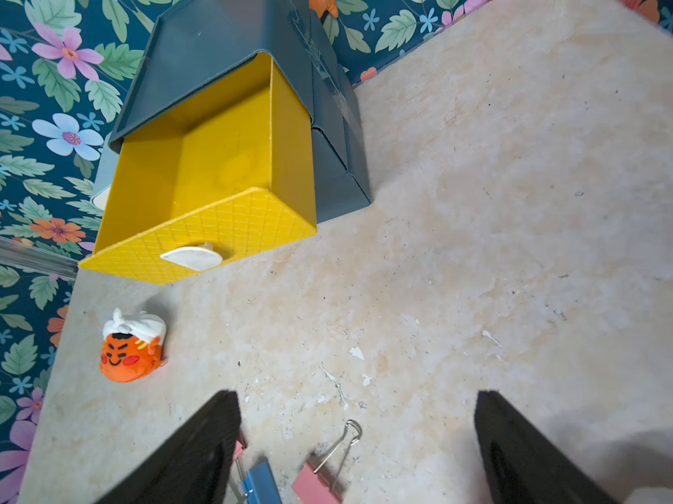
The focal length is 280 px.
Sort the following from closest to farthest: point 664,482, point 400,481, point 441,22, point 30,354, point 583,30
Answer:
point 664,482
point 400,481
point 583,30
point 441,22
point 30,354

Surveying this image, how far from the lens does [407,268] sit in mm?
335

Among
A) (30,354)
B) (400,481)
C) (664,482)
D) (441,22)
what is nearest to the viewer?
(664,482)

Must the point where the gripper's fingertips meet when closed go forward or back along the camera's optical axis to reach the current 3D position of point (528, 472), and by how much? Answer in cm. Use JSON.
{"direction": "back", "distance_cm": 2.8}

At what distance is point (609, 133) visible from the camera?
0.282 m

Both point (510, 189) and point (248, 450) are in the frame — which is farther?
point (248, 450)

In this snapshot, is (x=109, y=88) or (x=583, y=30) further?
(x=109, y=88)

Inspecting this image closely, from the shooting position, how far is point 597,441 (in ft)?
0.703

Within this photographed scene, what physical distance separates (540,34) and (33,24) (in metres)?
0.686

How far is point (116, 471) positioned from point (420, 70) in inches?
28.82

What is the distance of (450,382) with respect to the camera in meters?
0.275

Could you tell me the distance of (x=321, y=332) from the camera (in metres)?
0.359

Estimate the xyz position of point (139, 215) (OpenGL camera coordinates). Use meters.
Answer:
(-0.180, 0.032, -0.270)

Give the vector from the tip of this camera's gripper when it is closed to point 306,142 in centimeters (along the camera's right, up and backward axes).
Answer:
(-3.2, 13.8, -14.8)

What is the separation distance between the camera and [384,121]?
1.426 feet

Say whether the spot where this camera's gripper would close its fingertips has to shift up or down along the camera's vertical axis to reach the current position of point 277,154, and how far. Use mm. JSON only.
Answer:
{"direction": "up", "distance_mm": 111}

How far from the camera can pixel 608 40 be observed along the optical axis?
31.5 cm

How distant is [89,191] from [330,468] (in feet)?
2.269

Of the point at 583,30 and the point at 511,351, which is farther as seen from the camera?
the point at 583,30

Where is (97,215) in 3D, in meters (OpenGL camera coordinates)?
(-0.549, 0.079, -0.680)

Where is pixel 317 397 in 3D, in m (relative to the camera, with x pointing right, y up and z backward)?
(-0.020, -0.158, -0.333)

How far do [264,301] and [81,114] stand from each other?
445 millimetres

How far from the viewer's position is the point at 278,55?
22.6 centimetres

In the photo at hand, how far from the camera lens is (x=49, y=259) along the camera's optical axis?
0.742 metres

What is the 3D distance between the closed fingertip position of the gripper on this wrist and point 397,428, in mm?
228

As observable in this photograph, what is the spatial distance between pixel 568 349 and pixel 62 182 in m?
0.861

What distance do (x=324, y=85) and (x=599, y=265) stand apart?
33.0 cm
